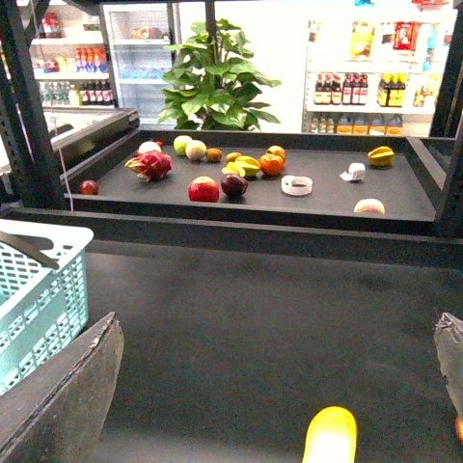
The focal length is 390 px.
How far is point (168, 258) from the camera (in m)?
0.914
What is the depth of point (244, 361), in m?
0.649
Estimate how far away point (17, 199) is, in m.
1.007
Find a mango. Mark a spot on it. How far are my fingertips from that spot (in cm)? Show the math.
Where the fingertips would meet: at (268, 322), depth ≈ 10.0 cm
Mango: at (330, 435), depth ≈ 48.9 cm
Ahead = object depth − fingertip depth = 48.9 − 10.0 = 38.9 cm
Right of the fingertips ≈ 11.0 cm
Down from the fingertips ≈ 23.3 cm
Straight-line distance = √(ahead² + right² + down²) = √(38.9² + 11.0² + 23.3²) = 46.7 cm
